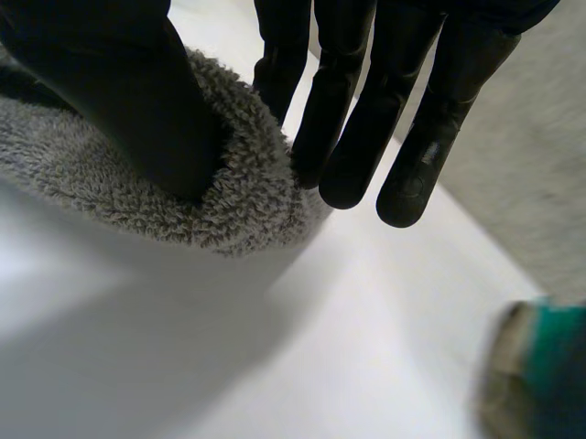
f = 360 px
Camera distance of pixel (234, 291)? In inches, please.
Approximately 7.4 in.
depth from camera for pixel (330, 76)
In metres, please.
Somewhere near 0.137 m.
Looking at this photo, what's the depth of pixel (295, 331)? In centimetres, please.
19.4 cm or so.
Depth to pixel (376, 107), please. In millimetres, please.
It's about 129 mm away.
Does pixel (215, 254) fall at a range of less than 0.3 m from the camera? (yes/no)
yes
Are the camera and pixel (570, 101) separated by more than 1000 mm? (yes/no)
no
